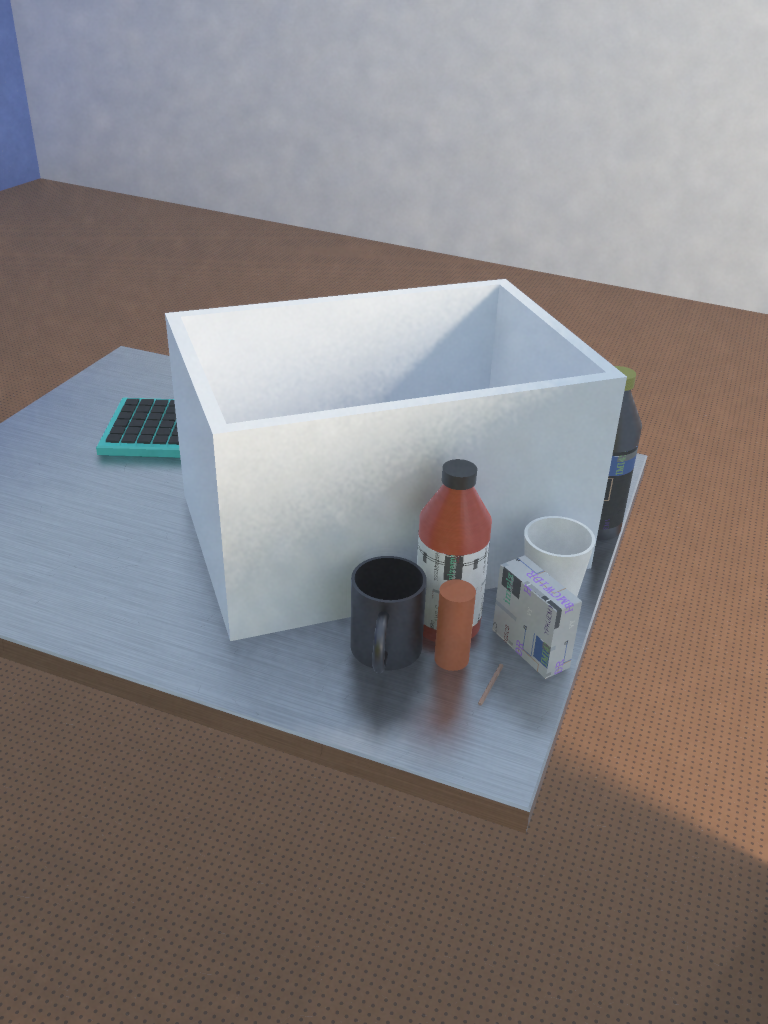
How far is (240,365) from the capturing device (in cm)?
100.5

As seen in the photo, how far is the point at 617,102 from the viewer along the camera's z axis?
3298 millimetres

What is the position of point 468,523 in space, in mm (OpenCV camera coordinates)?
(73, 10, 820)

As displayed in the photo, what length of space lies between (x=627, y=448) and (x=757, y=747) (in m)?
0.975

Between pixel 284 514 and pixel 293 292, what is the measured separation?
277.9 centimetres

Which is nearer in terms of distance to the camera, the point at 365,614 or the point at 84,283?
the point at 365,614

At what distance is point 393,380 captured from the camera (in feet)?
3.534

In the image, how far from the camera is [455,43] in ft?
11.297

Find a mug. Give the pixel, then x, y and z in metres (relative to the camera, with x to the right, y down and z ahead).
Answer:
(387, 615), at (0.003, 0.089, 0.813)

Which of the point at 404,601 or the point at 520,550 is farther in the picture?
the point at 520,550

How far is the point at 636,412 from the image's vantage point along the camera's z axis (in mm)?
968

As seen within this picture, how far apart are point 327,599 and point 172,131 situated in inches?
150.17

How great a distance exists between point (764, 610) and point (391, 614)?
4.775ft

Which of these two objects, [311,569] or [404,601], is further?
[311,569]

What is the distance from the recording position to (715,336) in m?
3.242

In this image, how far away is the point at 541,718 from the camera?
2.662 ft

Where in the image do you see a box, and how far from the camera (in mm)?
(536, 616), 834 mm

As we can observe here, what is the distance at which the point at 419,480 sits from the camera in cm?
85.3

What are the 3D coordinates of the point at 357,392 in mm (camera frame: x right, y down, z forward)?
(-30, -135, 1070)
